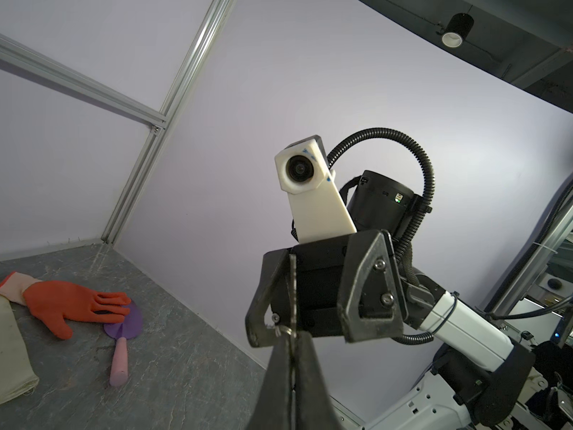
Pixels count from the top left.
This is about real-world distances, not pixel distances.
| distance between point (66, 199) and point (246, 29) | 64.7 cm |
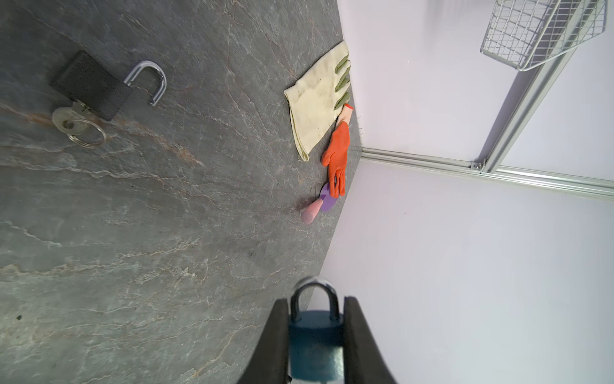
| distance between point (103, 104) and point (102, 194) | 6.4 cm |
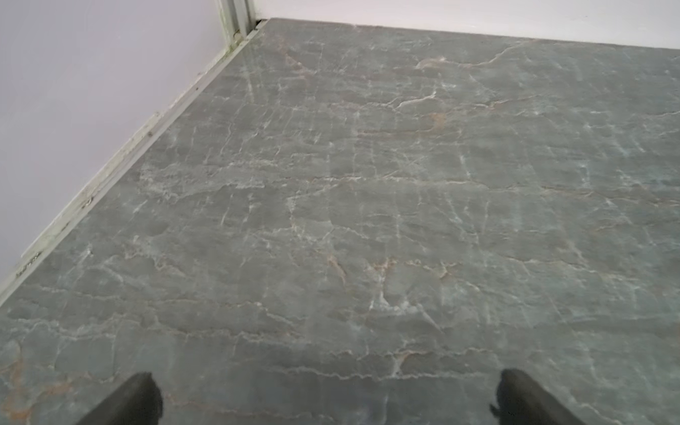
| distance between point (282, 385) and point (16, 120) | 23.5 cm |
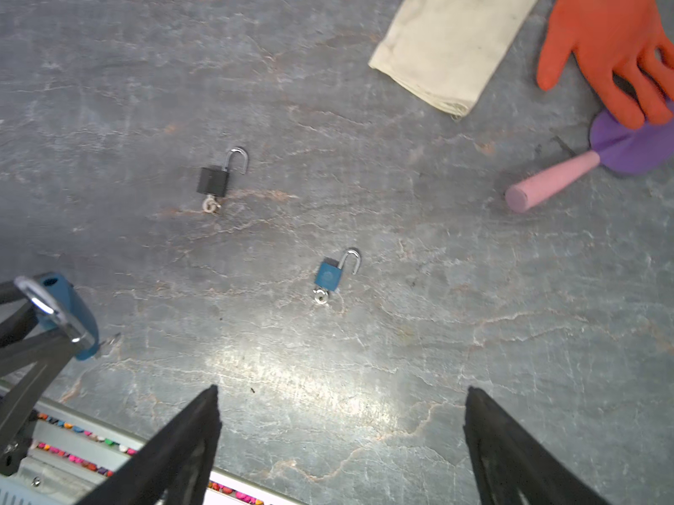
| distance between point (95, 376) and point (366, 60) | 48.3 cm |
